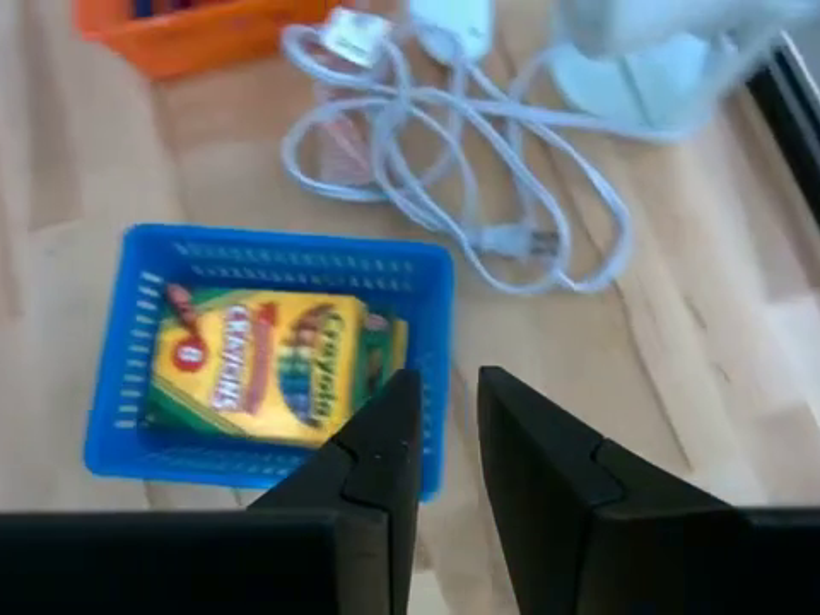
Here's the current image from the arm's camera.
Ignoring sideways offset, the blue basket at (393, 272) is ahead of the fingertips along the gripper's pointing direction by 162 millimeters.
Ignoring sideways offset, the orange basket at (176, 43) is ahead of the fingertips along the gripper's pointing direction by 240 millimeters.
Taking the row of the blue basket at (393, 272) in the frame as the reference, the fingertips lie below it.
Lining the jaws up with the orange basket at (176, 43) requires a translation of 139 millimeters left and 83 millimeters up.
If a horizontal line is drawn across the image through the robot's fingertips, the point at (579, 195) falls above it.
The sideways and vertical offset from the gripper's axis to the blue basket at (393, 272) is 18 millimeters left and 24 millimeters down.
